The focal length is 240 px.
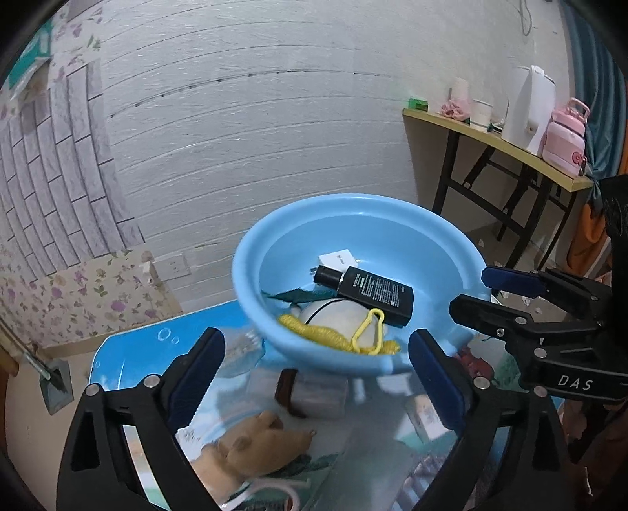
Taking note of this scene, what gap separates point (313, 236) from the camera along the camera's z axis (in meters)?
0.32

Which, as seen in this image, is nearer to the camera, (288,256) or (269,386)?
(269,386)

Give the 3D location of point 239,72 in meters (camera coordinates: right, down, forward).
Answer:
(-0.189, -0.475, 0.440)

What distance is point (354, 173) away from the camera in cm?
75.8

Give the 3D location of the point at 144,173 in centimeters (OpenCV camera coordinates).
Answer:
(-46.1, -24.1, 49.8)

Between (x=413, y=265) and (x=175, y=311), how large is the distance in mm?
879

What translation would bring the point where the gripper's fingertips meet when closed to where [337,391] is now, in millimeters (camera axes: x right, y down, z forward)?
(17, 63, 34)

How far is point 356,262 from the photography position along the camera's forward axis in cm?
34.1

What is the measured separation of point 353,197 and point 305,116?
1.369 ft

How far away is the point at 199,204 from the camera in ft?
2.05

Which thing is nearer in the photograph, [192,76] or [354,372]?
[354,372]

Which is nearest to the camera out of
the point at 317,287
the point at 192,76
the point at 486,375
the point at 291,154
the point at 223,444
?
the point at 223,444

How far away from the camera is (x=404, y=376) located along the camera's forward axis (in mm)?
219

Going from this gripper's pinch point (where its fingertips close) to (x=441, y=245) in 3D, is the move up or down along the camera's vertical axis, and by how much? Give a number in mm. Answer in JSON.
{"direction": "up", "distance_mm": 56}

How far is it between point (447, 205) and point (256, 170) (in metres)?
0.92

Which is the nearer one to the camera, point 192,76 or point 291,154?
point 192,76

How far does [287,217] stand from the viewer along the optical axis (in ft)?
0.98

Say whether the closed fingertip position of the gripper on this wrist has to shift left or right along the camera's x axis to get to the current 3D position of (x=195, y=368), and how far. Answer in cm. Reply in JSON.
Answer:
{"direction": "left", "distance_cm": 4.5}

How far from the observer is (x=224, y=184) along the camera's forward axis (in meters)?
0.62

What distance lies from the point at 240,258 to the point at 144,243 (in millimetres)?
609

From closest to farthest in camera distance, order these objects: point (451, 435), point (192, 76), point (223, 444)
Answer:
point (223, 444) → point (451, 435) → point (192, 76)

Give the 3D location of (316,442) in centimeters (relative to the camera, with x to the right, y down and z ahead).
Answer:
(0.1, 16.0, 17.2)

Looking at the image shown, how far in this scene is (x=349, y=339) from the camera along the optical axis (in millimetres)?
176

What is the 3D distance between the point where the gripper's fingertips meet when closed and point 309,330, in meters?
0.05

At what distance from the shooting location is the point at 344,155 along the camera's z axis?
70.4 centimetres

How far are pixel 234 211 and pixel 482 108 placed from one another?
76.8 centimetres

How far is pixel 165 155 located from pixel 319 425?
665 mm
